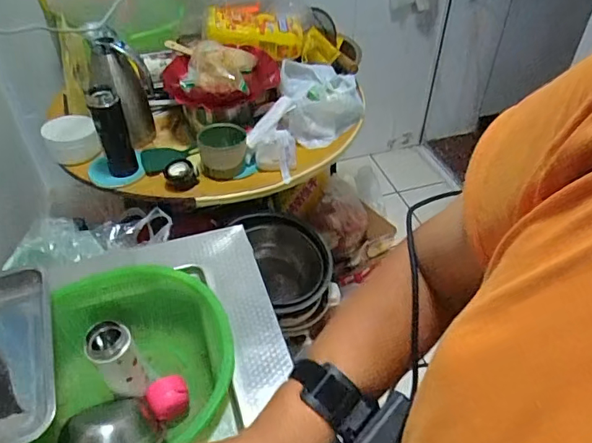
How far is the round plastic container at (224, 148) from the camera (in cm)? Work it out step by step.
Edge pixels: (222, 123), (222, 180)
Actual span ≈ 12.5 cm
Span in pixels = 180 - 123 = 57 px
Focal length ≈ 490 px
Distance from the camera = focal length * actual span / span in pixels = 490 * 12.5 / 57 = 107.5 cm
